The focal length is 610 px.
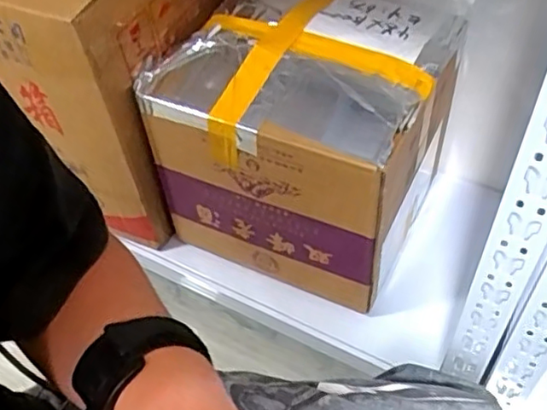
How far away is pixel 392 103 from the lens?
0.77 m

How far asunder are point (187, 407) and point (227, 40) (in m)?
0.67

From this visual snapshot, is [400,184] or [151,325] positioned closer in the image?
[151,325]

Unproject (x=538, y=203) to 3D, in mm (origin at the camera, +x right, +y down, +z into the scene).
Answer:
(231, -2, 528)

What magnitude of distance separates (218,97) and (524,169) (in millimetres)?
416

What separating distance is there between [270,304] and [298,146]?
0.33 meters

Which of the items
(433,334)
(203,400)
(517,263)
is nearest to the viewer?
(203,400)

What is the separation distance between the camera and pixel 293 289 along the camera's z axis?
0.99m

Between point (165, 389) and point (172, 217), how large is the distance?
763mm

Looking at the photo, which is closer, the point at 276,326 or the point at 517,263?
the point at 517,263

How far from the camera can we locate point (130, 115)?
2.762 feet

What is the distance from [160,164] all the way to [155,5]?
0.22 m

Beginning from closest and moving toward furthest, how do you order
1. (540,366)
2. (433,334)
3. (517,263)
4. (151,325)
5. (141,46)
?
(151,325) < (517,263) < (540,366) < (141,46) < (433,334)

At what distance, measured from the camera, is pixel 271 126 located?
74.7 centimetres

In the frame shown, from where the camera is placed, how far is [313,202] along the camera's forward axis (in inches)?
31.64

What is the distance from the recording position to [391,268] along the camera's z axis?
38.70 inches

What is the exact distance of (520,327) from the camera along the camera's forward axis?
25.76 inches

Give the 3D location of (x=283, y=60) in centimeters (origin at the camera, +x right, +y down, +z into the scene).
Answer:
(1.3, -19.0, 80.4)

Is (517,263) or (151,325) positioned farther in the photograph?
(517,263)

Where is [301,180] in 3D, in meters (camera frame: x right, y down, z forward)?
(0.036, -0.032, 0.784)

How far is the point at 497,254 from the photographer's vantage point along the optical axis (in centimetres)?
60.2

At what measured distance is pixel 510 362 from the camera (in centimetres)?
71.0

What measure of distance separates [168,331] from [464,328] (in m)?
0.53
